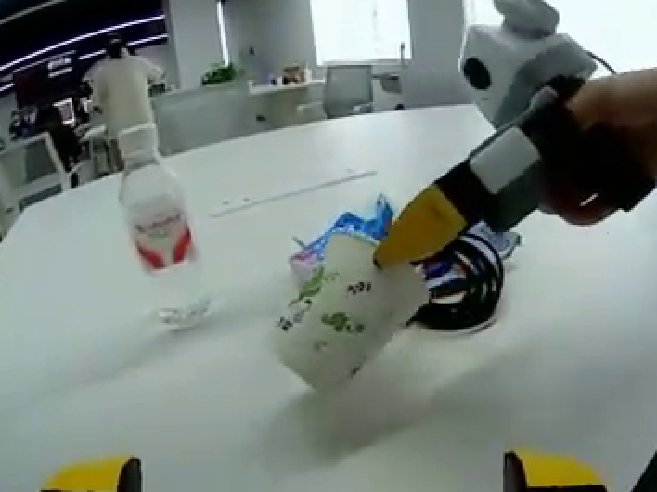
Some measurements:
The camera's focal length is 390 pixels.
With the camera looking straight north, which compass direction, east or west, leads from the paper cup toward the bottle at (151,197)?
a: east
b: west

b

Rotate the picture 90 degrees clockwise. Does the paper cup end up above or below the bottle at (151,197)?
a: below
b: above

a

